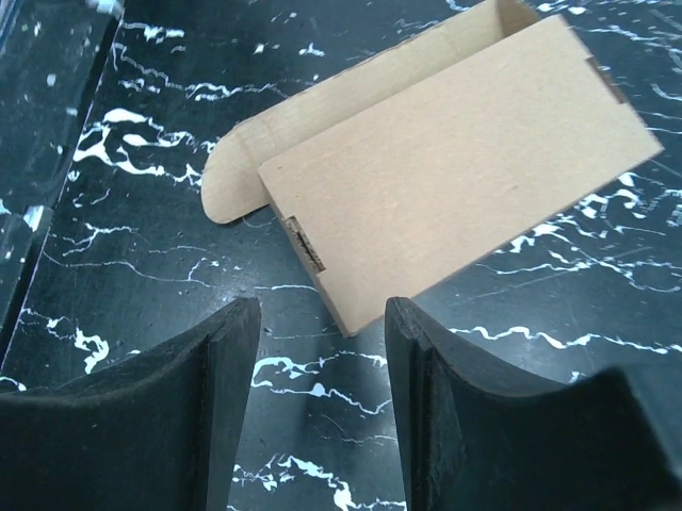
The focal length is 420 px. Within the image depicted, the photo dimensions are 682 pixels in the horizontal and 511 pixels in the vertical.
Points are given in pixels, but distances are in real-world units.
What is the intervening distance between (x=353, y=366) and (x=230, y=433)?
119mm

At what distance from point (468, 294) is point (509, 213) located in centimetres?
6.1

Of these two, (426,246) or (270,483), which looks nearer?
(426,246)

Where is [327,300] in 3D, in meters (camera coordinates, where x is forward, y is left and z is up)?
(0.205, 0.007, -0.020)

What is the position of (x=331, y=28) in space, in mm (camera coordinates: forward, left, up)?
(279, 7, 155)

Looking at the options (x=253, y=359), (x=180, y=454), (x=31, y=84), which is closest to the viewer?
(x=180, y=454)

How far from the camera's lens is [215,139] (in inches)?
10.28

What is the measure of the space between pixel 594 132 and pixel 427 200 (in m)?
0.093

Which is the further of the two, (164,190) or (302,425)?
(164,190)

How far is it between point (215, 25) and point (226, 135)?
0.100 metres

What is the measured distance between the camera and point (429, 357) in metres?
0.090

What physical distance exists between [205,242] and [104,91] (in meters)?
0.124

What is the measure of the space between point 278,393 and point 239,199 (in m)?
0.111

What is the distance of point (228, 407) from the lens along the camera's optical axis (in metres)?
0.116

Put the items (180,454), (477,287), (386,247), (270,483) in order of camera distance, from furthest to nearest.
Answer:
(477,287)
(270,483)
(386,247)
(180,454)

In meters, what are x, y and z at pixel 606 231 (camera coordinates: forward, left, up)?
(0.251, -0.160, 0.017)

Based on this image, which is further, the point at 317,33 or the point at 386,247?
the point at 317,33

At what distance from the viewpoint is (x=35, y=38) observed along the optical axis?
27.8 centimetres

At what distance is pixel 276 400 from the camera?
22.8 cm

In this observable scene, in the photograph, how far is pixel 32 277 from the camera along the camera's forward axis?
242 millimetres

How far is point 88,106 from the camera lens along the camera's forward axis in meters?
0.268

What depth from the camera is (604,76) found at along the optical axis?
0.700 ft

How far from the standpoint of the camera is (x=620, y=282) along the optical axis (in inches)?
9.61
